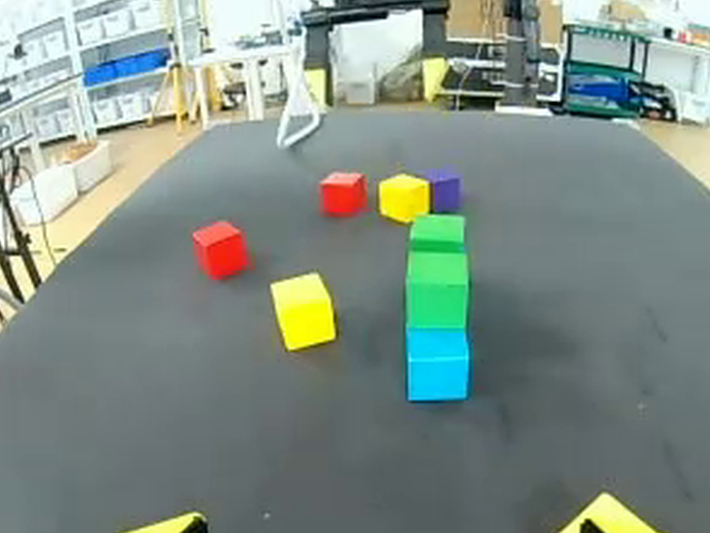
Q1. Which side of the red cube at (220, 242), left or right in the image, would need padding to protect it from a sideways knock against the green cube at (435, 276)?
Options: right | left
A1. right

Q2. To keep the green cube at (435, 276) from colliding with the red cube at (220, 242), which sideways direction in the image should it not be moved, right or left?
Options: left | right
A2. left

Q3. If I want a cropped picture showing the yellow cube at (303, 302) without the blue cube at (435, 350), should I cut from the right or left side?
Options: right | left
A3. right

